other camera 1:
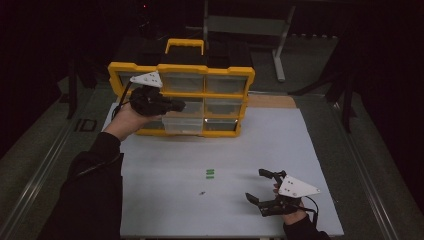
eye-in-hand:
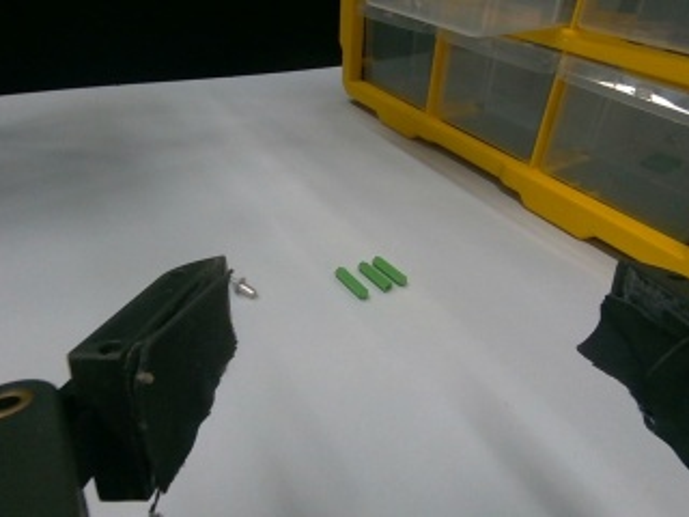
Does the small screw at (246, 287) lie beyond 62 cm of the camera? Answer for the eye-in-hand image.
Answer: No
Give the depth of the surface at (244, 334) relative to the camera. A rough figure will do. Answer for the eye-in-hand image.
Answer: The depth is 23 cm.
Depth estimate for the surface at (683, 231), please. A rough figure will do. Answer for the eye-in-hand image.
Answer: Depth: 26 cm.
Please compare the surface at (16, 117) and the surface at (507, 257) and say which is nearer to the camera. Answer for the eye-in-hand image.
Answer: It looks like the surface at (507, 257) is nearer.
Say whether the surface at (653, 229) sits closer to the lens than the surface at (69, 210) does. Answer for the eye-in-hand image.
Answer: Yes
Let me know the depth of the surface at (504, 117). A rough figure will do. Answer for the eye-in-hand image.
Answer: The camera is 35 cm from the surface at (504, 117).
